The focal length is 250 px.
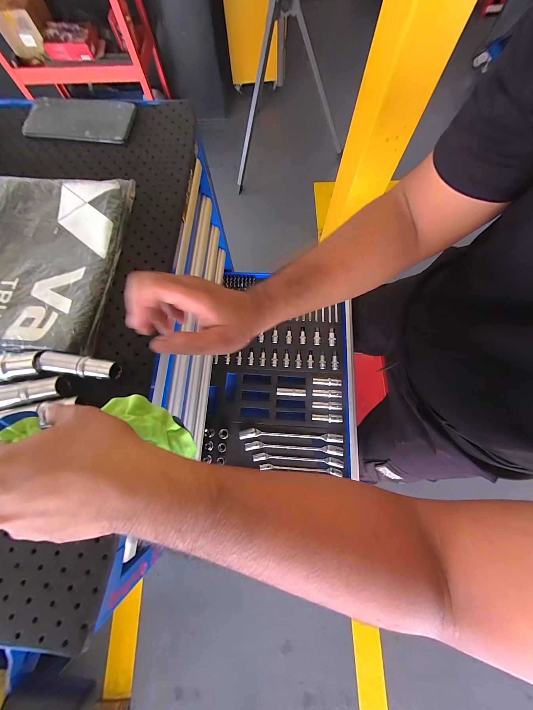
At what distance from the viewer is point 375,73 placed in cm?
77.1

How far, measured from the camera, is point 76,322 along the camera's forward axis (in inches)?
10.76

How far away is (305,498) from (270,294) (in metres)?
0.200

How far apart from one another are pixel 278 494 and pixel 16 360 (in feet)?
0.979

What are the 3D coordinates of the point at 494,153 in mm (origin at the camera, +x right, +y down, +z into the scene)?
(189, -167, 204)

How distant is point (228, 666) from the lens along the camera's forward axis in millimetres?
1020

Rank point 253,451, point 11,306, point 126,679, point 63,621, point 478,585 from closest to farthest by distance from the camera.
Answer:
point 478,585
point 63,621
point 11,306
point 253,451
point 126,679

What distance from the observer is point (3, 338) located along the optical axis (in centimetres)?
27.1

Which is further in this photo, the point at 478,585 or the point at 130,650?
the point at 130,650

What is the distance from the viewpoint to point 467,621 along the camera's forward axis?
0.498 feet

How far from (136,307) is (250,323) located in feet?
0.360

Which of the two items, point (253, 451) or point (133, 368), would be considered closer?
point (133, 368)

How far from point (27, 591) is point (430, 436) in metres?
0.552

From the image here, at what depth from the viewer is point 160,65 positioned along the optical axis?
1455 mm

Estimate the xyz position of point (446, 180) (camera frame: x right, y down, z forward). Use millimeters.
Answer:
(174, -169, 238)

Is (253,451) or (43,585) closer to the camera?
(43,585)

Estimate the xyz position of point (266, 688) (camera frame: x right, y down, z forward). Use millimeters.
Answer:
(-1, 1313, 972)

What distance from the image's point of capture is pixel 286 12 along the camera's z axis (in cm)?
107.4

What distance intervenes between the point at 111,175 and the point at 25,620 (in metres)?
0.505

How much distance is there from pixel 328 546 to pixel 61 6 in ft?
7.657

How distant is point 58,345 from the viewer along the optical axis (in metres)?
0.266

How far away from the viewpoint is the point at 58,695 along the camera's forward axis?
23.0 cm

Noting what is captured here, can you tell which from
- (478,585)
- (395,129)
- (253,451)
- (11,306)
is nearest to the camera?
(478,585)
